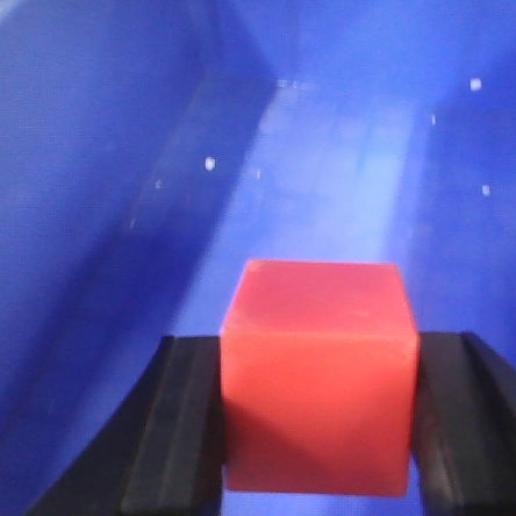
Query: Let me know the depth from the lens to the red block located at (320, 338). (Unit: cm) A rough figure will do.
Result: 10 cm
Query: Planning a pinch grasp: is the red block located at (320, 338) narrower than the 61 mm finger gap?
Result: yes
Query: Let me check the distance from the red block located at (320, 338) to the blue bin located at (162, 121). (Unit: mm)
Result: 363 mm
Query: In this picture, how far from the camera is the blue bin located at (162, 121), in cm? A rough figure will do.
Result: 43 cm
